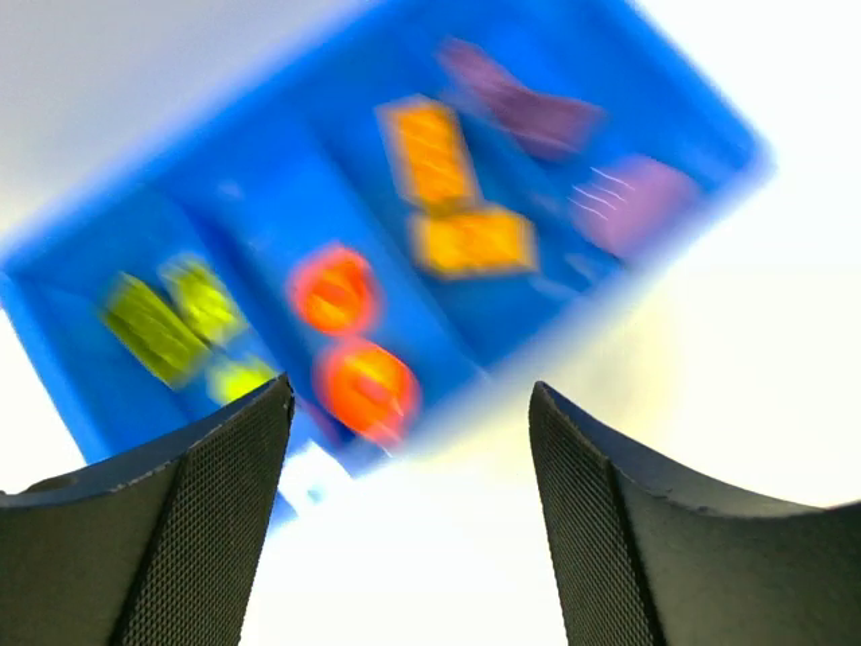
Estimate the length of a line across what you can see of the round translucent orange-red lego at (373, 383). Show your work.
Real size ≈ 4.6 cm
Opposite edges: (344, 422), (393, 357)
Apparent size = √((393 − 344)² + (422 − 357)²) = 81 px
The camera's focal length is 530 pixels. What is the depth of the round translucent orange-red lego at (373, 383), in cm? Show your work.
Distance from the camera = focal length × real size ÷ apparent size = 530 × 4.6 ÷ 81 = 30.1 cm
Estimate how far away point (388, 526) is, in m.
0.31
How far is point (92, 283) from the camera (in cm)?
32.1
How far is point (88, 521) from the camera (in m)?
0.06
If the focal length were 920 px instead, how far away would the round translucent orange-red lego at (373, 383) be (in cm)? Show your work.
Distance from the camera = focal length × real size ÷ apparent size = 920 × 4.6 ÷ 81 = 52.2 cm
